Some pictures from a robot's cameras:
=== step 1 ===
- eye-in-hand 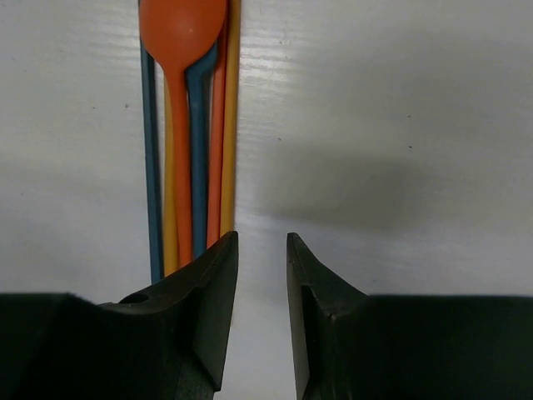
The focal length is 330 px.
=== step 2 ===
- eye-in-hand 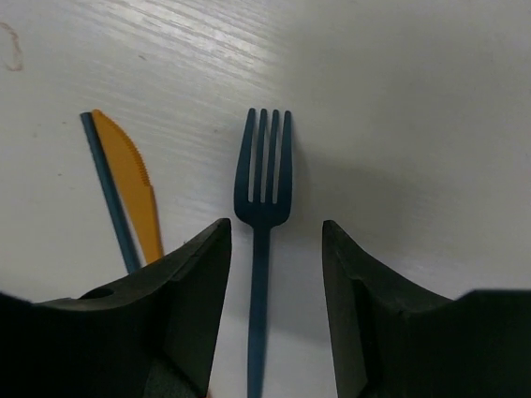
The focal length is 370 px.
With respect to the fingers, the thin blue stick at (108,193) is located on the left.
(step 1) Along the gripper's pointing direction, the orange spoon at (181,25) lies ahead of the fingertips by 2 inches.
